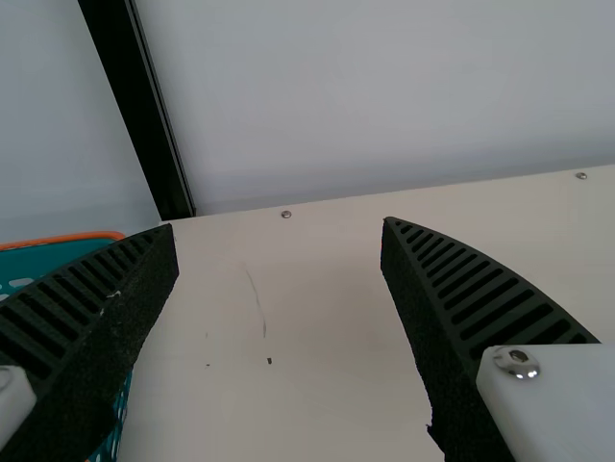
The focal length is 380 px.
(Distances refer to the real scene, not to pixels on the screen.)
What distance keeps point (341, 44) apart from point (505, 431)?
1.473 ft

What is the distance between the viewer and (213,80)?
441 mm

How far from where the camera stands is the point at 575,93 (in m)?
0.521

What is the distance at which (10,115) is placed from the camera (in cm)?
42.9

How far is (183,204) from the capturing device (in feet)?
1.648

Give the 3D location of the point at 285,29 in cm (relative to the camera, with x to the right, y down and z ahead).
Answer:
(-2.4, -21.9, 41.7)

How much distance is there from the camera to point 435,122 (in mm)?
521

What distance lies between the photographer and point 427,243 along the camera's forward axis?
0.363 ft

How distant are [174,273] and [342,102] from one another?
40.2 cm

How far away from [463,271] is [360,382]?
273mm

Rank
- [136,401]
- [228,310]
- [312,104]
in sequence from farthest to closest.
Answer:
[312,104] → [228,310] → [136,401]

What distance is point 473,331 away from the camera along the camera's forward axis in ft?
0.272

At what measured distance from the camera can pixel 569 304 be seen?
392 millimetres

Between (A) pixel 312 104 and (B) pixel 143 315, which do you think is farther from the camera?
(A) pixel 312 104

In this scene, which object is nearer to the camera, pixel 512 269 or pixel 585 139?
pixel 512 269

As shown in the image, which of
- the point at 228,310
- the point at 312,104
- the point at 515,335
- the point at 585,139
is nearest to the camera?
the point at 515,335

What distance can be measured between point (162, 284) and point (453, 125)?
0.503 metres

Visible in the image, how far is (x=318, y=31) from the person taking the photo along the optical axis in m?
0.424

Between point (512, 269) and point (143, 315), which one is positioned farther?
point (512, 269)

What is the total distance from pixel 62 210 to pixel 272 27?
0.376 metres

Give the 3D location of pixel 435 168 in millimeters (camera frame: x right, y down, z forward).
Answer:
(196, -86, 571)

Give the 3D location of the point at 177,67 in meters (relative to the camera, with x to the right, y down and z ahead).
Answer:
(-0.149, -0.179, 0.426)
